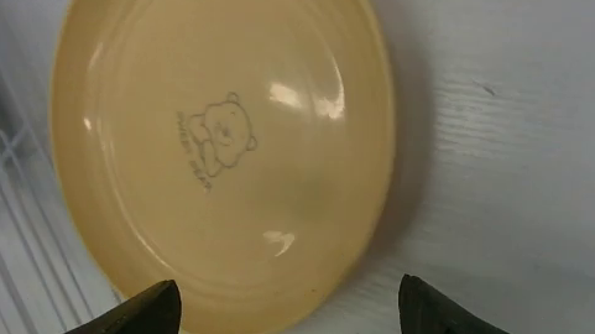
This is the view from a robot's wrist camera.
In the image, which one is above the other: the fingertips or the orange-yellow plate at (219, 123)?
the orange-yellow plate at (219, 123)

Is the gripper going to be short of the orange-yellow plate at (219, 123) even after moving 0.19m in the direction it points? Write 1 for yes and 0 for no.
0

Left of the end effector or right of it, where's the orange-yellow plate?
left

